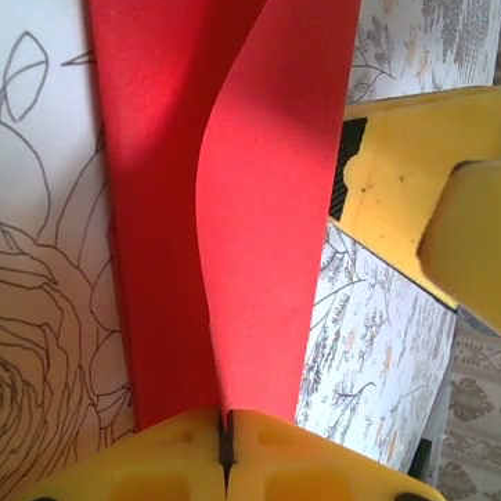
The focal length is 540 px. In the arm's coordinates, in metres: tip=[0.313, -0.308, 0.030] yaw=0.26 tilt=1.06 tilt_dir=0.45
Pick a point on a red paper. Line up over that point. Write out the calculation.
Red paper: pixel (224, 8)
Spot straight below the gripper: (156, 412)
Gap right in the image: about 0.014 m
Gap up in the image: about 0.071 m
Image right, in the arm's axes = (cos(yaw), sin(yaw)) = (cos(0.26), sin(0.26)) = (0.966, 0.257)
Image up, in the arm's axes = (-sin(yaw), cos(yaw)) = (-0.257, 0.966)
Move = gap right * image right + gap up * image up = 0.014 * (0.966, 0.257) + 0.071 * (-0.257, 0.966) = (-0.005, 0.072) m
Target = tip + move = (0.313, -0.308) + (-0.005, 0.072) = (0.308, -0.236) m
Distance to move = sqrt((-0.005)^2 + 0.072^2) = 0.072 m
Already lined up (within 0.02 m)? 0.072 >= 0.02, so no
